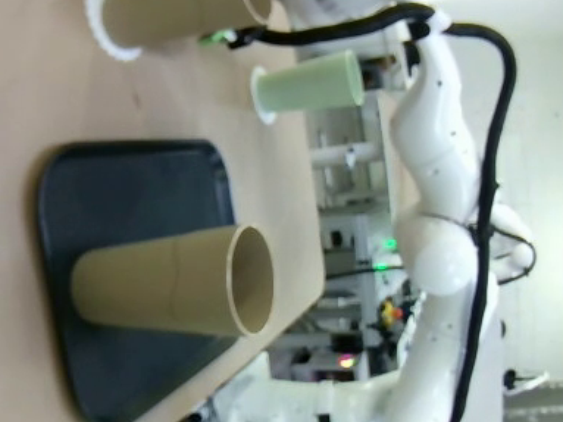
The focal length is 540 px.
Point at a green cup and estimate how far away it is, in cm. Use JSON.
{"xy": [321, 83], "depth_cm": 77.1}
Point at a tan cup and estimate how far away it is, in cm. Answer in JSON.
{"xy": [200, 281], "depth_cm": 37.2}
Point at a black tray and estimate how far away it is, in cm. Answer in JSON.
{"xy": [106, 193], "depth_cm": 50.0}
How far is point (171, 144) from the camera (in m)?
0.59
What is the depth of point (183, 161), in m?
0.62
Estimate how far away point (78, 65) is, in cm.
47.3
